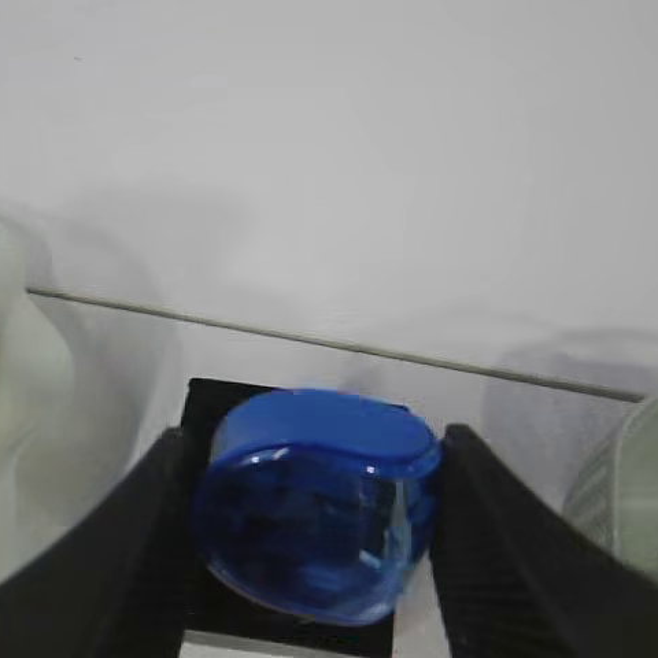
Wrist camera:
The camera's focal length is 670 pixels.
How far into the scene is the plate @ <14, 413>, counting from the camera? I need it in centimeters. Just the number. 31.0
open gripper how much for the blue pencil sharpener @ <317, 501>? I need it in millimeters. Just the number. 38
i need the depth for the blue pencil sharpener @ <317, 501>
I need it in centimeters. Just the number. 10.6
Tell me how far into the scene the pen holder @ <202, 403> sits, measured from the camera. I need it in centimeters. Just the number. 21.6
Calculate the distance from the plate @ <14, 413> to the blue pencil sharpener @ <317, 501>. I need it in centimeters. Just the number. 24.7
